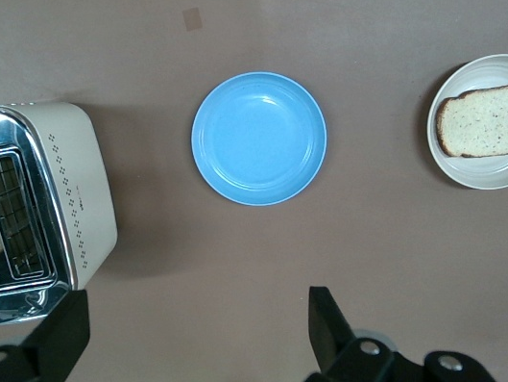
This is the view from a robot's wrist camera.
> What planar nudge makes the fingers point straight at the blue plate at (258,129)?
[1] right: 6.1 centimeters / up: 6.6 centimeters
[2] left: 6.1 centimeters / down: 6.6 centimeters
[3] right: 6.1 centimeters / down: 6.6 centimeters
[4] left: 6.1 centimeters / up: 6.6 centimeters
1
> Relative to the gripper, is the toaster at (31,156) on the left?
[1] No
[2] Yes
2
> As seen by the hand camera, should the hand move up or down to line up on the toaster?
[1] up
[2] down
1
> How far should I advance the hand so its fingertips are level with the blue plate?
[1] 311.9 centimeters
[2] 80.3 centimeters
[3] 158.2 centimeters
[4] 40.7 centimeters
4
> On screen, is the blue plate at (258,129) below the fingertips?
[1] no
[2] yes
1
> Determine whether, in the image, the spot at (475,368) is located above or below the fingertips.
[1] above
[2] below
2
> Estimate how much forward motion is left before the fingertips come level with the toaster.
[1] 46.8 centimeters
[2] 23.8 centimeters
2
